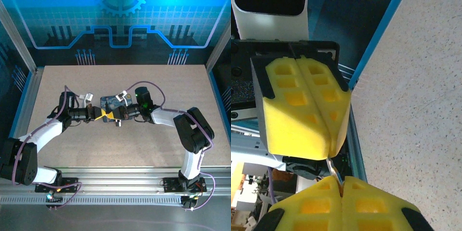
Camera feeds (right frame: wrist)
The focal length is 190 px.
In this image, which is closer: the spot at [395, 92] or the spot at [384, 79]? the spot at [395, 92]
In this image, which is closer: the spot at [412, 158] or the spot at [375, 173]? the spot at [412, 158]
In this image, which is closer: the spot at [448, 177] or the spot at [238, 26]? the spot at [238, 26]
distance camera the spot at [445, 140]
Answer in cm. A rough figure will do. approx. 23 cm
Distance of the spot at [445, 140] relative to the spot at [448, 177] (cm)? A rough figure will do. approx. 4 cm
